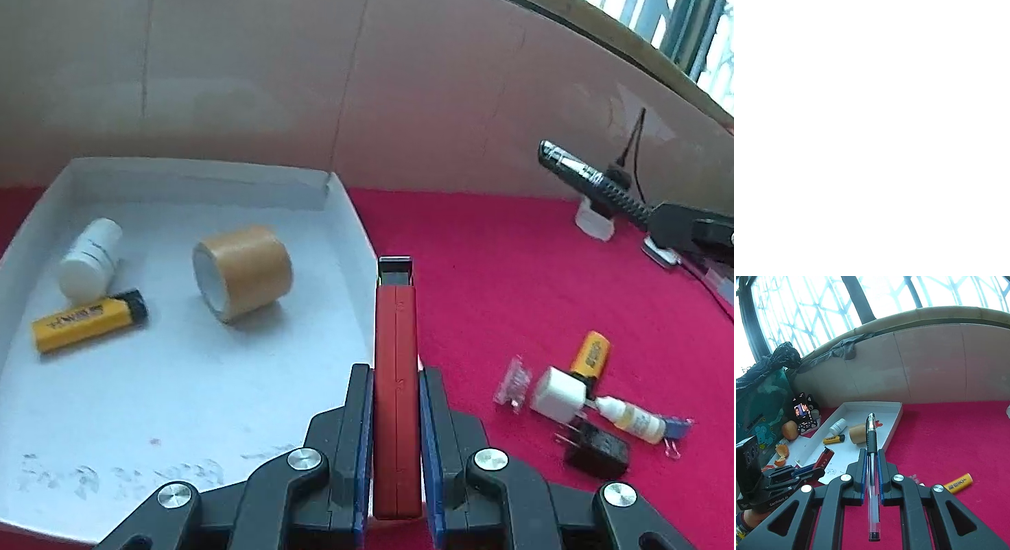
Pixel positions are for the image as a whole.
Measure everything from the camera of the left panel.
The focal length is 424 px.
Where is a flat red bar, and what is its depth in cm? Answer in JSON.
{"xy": [396, 325], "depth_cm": 12.2}
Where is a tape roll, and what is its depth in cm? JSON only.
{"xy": [244, 270], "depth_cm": 24.2}
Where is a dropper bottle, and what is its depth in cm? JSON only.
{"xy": [632, 417], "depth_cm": 26.0}
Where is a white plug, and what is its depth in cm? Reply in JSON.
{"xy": [560, 397], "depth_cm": 25.2}
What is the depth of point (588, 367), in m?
0.30
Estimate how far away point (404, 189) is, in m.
0.49
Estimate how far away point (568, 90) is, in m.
0.49
